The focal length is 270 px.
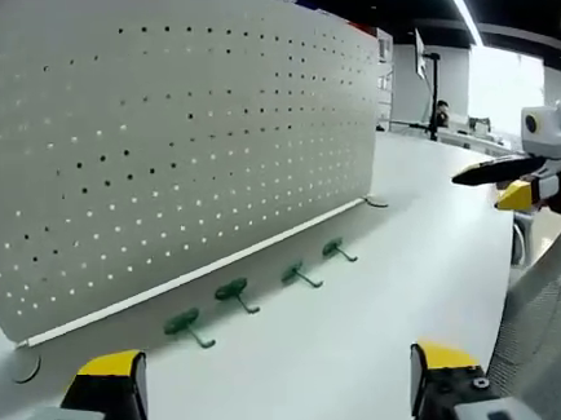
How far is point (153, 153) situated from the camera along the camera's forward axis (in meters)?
0.264

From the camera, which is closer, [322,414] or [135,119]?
[322,414]

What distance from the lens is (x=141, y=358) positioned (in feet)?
0.300

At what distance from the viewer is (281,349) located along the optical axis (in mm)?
243

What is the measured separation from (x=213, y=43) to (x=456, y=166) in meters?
1.163

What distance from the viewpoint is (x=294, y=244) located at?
43.0 centimetres

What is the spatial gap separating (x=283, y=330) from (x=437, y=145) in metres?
1.754

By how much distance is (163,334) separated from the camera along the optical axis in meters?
0.253

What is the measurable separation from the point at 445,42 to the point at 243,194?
5995mm

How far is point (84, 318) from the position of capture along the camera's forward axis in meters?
0.244

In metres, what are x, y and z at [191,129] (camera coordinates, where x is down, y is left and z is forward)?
(-0.091, 0.099, 0.287)

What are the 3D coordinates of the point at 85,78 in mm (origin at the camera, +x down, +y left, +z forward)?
(-128, 182, 187)

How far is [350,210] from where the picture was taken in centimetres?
55.8

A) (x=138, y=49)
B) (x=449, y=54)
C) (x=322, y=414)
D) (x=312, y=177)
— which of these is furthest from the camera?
(x=449, y=54)

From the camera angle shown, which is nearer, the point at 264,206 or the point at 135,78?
the point at 135,78

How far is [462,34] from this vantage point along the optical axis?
11.412 ft

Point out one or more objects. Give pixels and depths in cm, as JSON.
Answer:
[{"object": "white table", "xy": [349, 336], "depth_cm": 25.6}, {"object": "white perforated mounting plate", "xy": [157, 129], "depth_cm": 25.9}]

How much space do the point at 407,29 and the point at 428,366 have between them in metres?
5.769
